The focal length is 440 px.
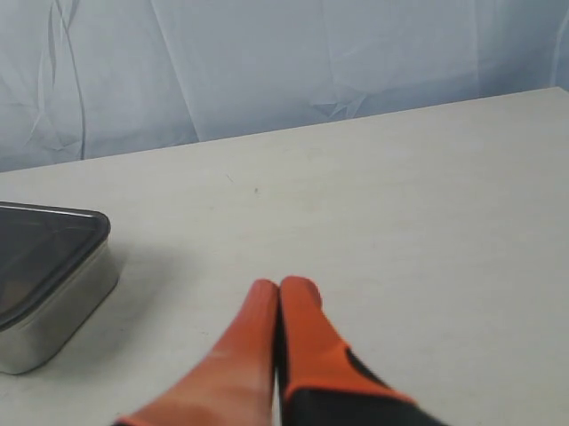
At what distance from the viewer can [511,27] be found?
641mm

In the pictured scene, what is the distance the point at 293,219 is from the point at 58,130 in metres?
0.52

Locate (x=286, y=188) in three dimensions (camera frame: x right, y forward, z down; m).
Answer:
(0.004, 0.526, -0.007)

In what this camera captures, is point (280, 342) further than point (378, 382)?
Yes

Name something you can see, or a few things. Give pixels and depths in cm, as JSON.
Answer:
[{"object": "lunch box", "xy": [53, 320], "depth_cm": 34.9}]

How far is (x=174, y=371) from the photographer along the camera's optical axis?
1.079 ft

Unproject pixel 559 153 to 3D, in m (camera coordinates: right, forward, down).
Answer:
(0.305, 0.488, -0.045)

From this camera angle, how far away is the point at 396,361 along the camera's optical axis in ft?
1.00

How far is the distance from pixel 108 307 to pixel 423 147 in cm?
40.4

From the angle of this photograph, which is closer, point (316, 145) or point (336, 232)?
point (336, 232)

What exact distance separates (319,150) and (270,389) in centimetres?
53.6

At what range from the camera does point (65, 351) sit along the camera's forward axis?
1.196 feet

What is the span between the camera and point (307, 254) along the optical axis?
1.367 feet

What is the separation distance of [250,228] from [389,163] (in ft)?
0.63

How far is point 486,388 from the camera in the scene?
278 millimetres

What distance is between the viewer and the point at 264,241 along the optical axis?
1.455 feet

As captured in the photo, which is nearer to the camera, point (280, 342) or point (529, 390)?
point (280, 342)

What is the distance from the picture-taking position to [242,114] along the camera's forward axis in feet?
2.42
